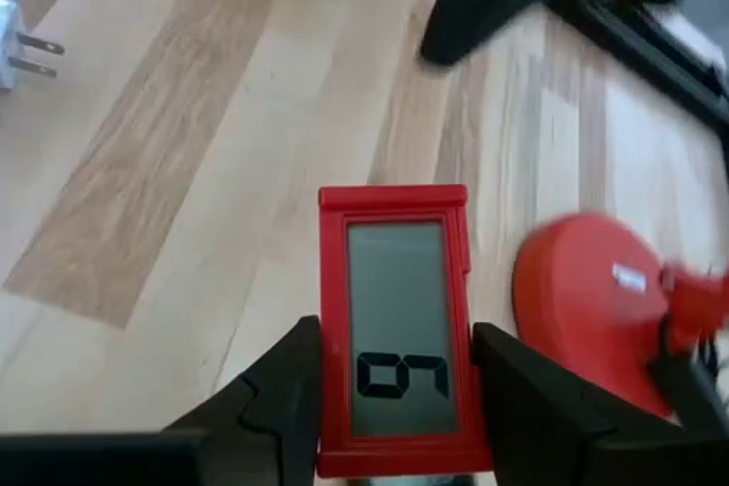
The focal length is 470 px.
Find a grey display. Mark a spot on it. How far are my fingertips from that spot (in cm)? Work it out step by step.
Where the fingertips would meet: at (401, 341), depth ≈ 10.9 cm
Grey display: at (404, 403), depth ≈ 9.1 cm
Forward = object depth - fingertip depth = 9.1 - 10.9 = -1.8 cm
Right of the fingertips ≈ -0.1 cm
Down from the fingertips ≈ 0.9 cm
Total distance = √(forward² + right² + down²) = √((-1.8)² + (-0.1)² + 0.9²) = 2.0 cm
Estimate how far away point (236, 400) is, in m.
0.07
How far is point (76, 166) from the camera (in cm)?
20.2
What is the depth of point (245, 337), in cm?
21.3
